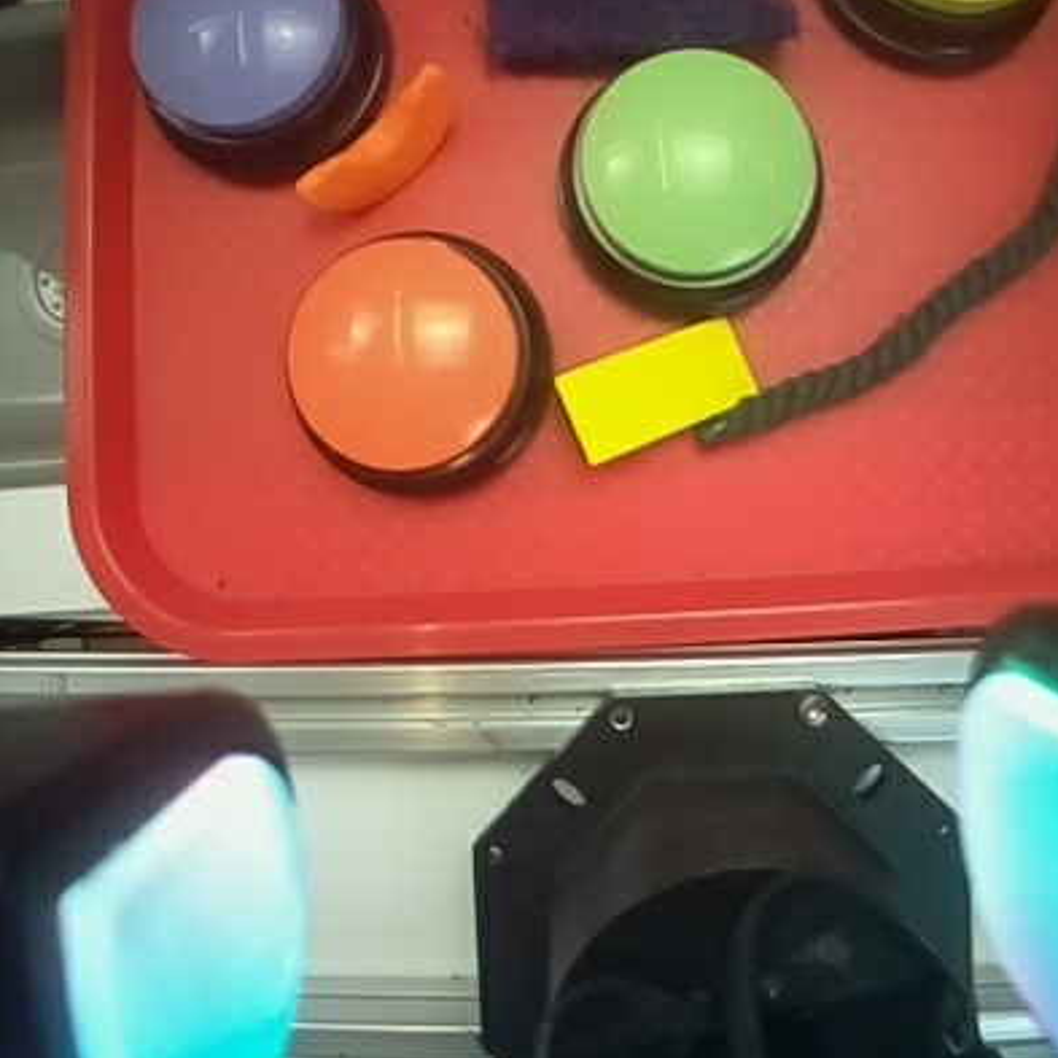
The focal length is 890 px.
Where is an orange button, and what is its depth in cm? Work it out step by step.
Location: (407, 343)
Edge pixels: (356, 477), (471, 246)
Size in pixels = sqrt((471 - 356)**2 + (477 - 246)**2) = 258 px
Actual size ~ 8.1 cm
Distance from the camera = focal length * actual size / size in pixels = 890 * 8.1 / 258 = 27.9 cm
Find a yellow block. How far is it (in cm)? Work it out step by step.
Location: (655, 391)
Edge pixels: (572, 423), (745, 354)
Size in pixels = sqrt((745 - 572)**2 + (423 - 354)**2) = 186 px
Actual size ~ 6.4 cm
Distance from the camera = focal length * actual size / size in pixels = 890 * 6.4 / 186 = 30.6 cm
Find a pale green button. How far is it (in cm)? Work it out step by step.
Location: (695, 168)
Edge pixels: (606, 85), (780, 272)
Size in pixels = sqrt((780 - 606)**2 + (272 - 85)**2) = 255 px
Actual size ~ 8.2 cm
Distance from the camera = focal length * actual size / size in pixels = 890 * 8.2 / 255 = 28.6 cm
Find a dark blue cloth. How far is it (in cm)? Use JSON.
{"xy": [607, 1], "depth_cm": 30.5}
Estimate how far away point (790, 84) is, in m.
0.313
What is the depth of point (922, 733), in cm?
29.4
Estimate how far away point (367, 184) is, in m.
0.298
